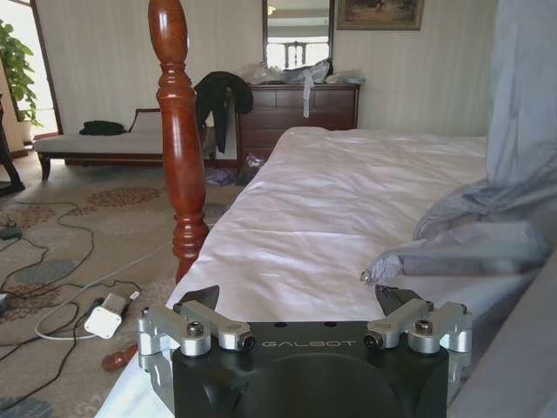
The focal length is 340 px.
Looking at this photo, is the bed at column 322, row 201 or the point at column 190, row 131 farther from where the picture was taken? point at column 190, row 131
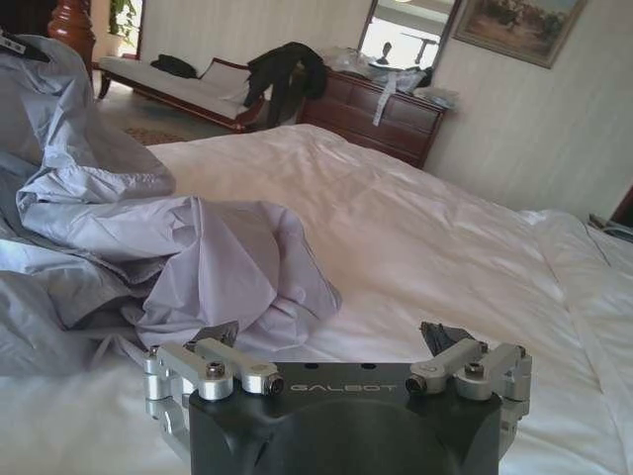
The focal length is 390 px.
Looking at this photo, is the point at column 62, row 340 or the point at column 603, row 443 farther from where the picture was taken? point at column 603, row 443
